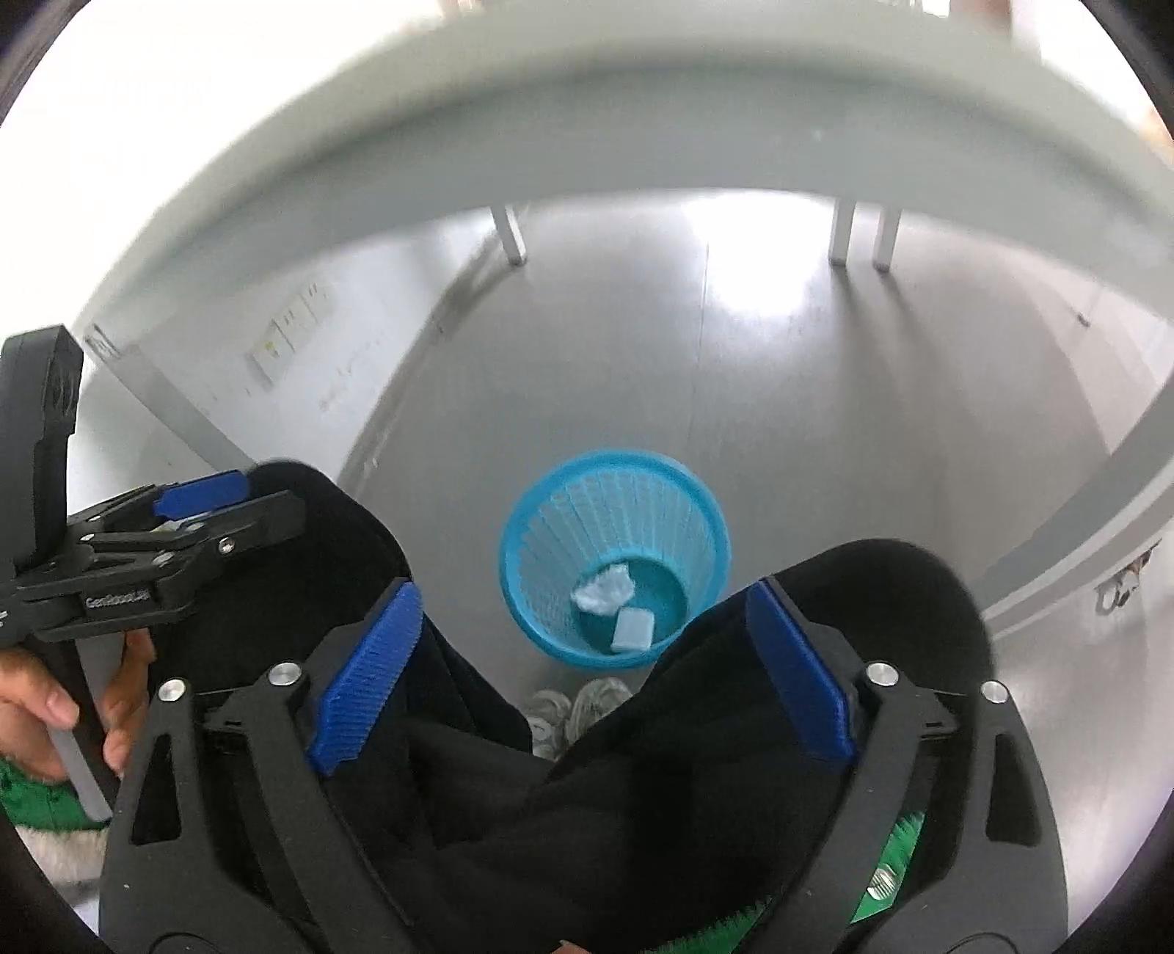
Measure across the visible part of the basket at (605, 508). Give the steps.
Real span ≈ 25.8 cm
Edges: (527, 635), (695, 476)
Apparent span = sqrt((695 - 527)^2 + (635 - 476)^2) = 231 px
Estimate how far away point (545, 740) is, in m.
0.512
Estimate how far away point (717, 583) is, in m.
0.442
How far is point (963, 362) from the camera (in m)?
0.779
